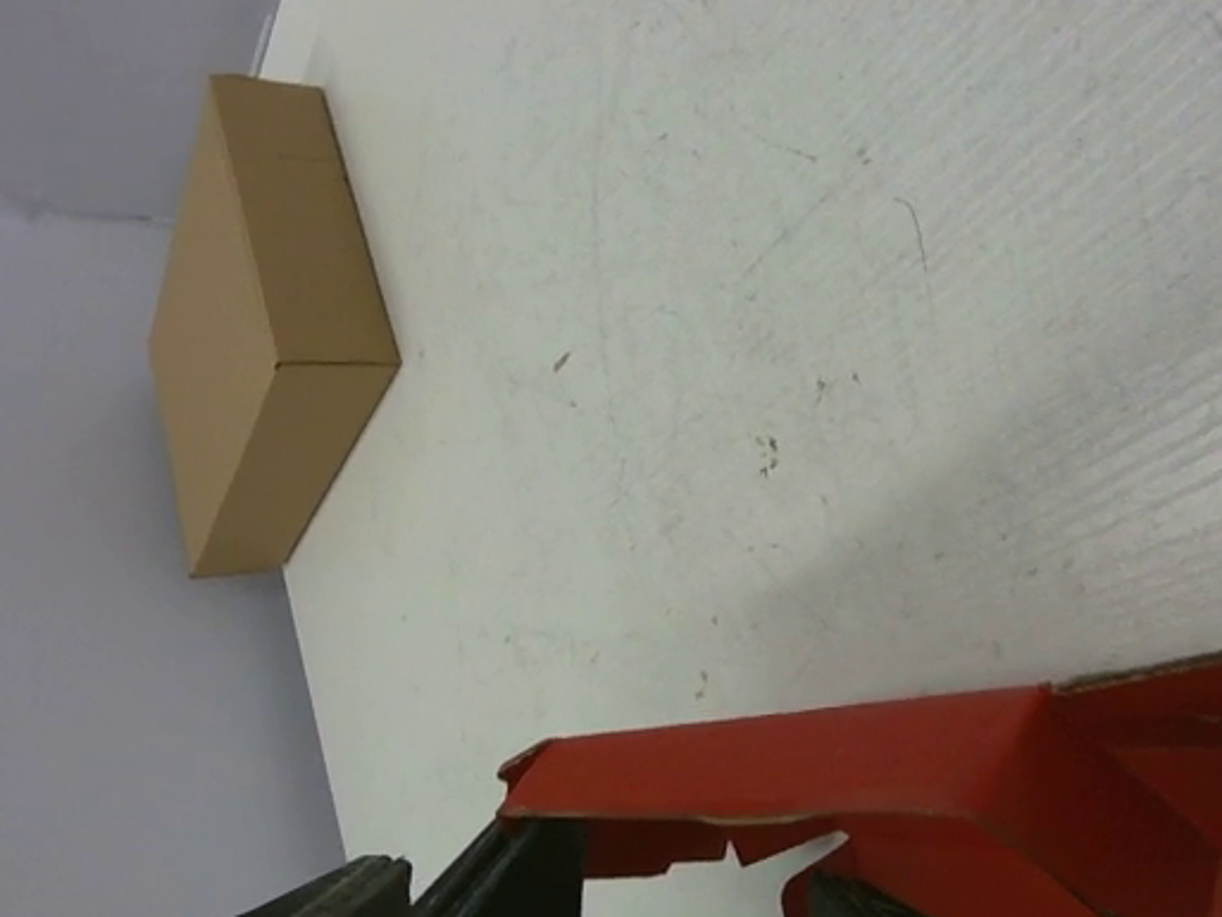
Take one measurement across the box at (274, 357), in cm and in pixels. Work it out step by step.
True span: about 26.2 cm
Edge pixels: (224, 78), (305, 528)
Apparent span = sqrt((305 - 224)^2 + (528 - 78)^2) = 457 px
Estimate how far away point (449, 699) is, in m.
0.459
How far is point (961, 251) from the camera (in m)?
0.206
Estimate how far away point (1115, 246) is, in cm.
17.9
